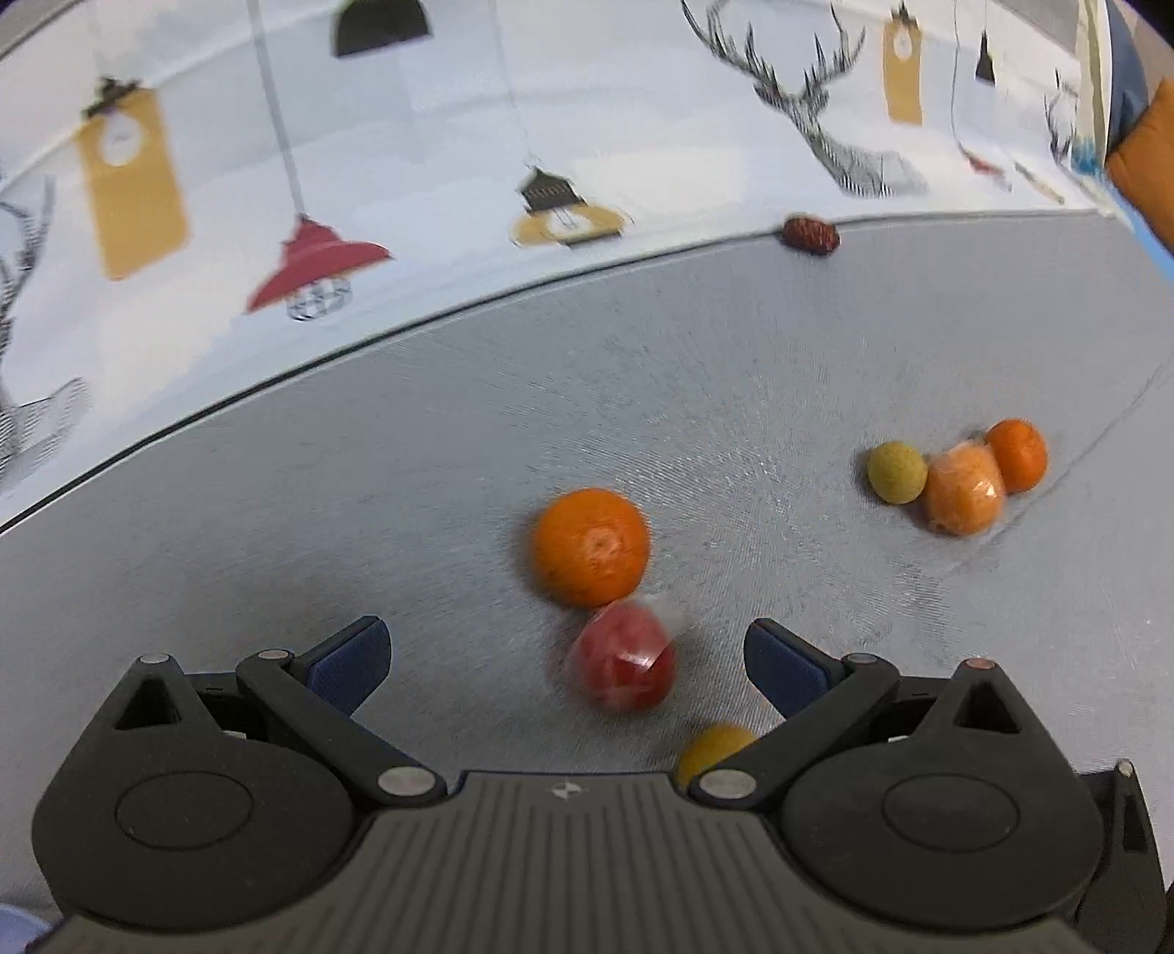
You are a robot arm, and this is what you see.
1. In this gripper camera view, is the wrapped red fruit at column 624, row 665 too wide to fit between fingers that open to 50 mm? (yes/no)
no
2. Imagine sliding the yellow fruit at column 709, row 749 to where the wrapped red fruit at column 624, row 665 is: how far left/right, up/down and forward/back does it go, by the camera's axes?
25 mm left / 26 mm up / 6 mm forward
